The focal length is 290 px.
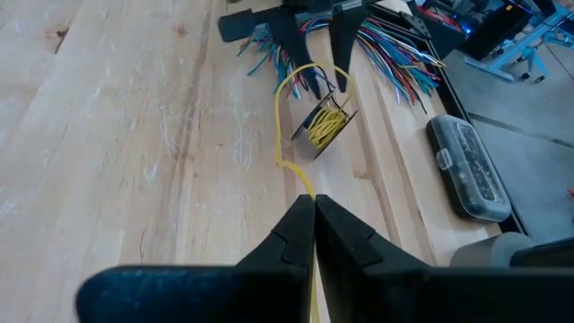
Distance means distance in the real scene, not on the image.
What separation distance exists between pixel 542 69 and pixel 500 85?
1096 mm

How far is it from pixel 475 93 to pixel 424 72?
2.47m

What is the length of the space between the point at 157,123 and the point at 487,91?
310.3cm

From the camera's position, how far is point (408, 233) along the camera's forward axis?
1.046ft

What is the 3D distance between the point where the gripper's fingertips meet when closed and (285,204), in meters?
0.17

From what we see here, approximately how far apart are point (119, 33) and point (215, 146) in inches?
6.41

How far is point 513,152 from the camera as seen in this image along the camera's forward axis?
2224mm

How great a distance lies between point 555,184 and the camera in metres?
2.22

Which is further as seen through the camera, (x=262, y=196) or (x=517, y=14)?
(x=517, y=14)

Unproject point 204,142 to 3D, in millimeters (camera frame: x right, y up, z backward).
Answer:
(-78, 17, -276)

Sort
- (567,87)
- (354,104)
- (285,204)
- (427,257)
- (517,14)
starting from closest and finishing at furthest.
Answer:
(285,204) < (427,257) < (354,104) < (517,14) < (567,87)

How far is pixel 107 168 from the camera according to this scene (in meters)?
0.23

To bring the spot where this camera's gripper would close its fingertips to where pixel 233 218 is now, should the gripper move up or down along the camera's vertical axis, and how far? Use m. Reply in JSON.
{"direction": "down", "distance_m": 0.032}

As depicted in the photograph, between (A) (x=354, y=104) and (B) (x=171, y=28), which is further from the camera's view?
(A) (x=354, y=104)

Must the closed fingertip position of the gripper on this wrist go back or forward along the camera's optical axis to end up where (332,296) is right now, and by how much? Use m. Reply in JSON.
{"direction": "back", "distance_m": 0.031}

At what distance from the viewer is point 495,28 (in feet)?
8.60

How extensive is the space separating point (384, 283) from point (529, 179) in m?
2.72

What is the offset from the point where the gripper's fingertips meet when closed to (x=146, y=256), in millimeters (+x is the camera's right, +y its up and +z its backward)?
(-112, -52, -100)

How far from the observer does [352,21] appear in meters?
0.27

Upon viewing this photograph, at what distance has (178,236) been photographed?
225 millimetres

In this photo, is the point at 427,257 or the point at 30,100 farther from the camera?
the point at 427,257

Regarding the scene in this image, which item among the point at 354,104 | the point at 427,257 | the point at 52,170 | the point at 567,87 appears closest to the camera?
the point at 52,170

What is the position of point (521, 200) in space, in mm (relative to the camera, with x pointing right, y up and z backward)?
(1580, -274, -1926)

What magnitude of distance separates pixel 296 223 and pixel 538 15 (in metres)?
3.50

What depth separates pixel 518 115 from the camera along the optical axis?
8.540ft

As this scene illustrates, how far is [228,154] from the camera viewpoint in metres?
0.28

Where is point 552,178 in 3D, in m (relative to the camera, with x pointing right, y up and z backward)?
(2.093, -0.145, -2.252)
